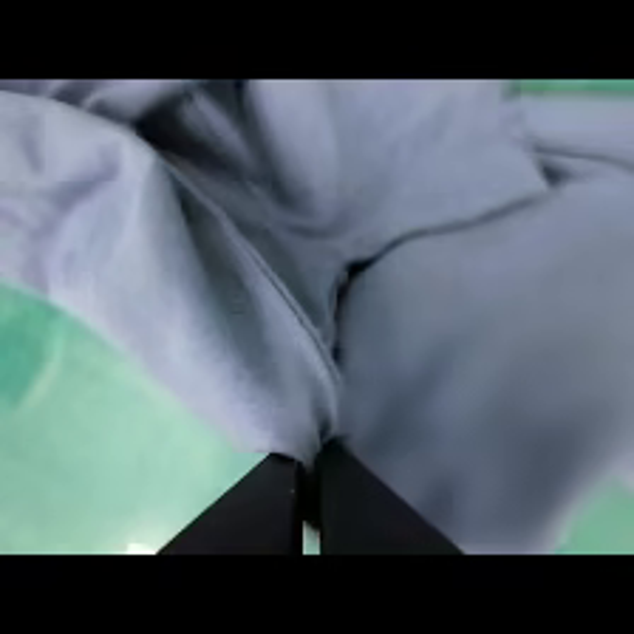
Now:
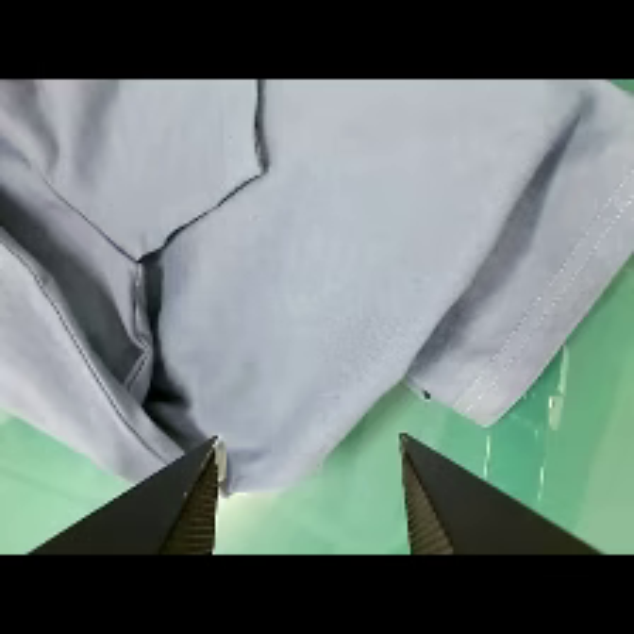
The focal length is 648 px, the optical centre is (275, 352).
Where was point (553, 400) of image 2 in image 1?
out of view
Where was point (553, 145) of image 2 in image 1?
out of view
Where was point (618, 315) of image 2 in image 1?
out of view
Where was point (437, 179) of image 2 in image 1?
out of view
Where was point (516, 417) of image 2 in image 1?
out of view
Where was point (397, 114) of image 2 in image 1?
out of view
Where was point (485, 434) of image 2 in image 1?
out of view
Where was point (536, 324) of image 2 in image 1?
out of view
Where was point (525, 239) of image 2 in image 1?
out of view
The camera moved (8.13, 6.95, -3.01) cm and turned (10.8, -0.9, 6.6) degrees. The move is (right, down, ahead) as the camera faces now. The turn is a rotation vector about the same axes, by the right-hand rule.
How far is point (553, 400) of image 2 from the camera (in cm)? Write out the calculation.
In image 1: out of view, so can't triangulate
Depth by eye ≈ 28.7 cm
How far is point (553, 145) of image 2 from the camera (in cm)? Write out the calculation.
In image 1: out of view, so can't triangulate
Depth by eye ≈ 26.0 cm
